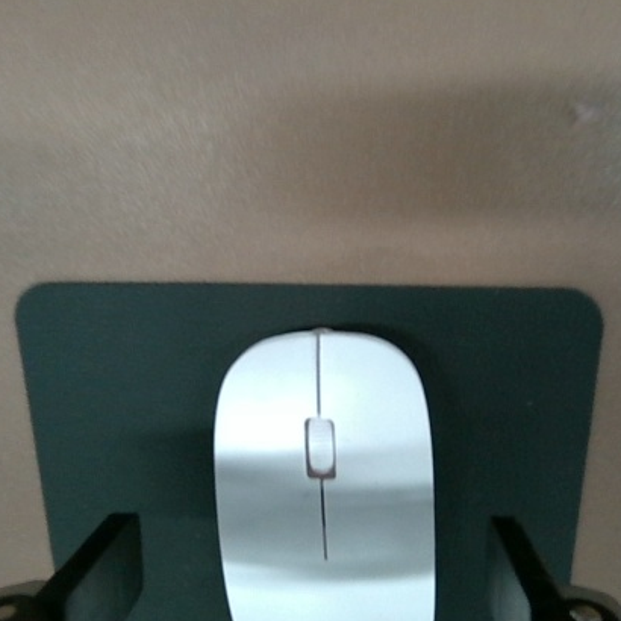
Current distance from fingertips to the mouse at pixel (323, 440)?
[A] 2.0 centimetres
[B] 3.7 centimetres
B
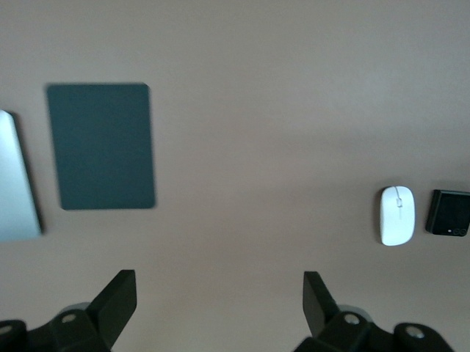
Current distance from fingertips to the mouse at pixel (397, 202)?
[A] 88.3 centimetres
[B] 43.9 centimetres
B
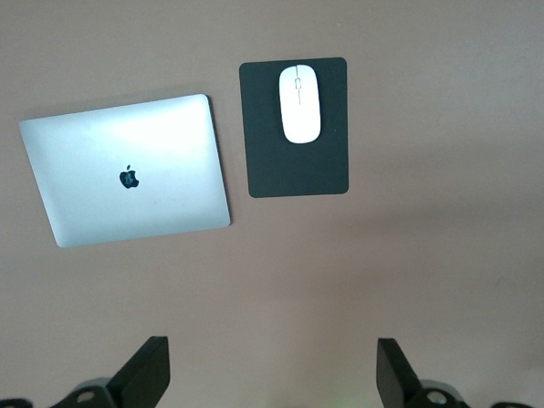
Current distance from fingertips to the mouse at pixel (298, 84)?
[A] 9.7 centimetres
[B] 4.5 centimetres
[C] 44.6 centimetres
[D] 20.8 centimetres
C
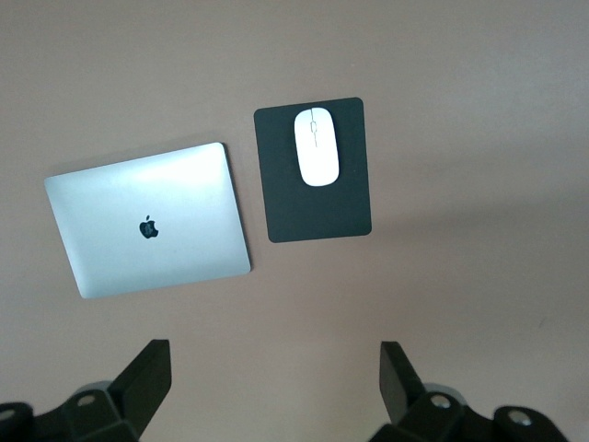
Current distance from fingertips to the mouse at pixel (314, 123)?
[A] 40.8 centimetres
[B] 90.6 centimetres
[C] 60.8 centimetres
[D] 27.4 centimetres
A
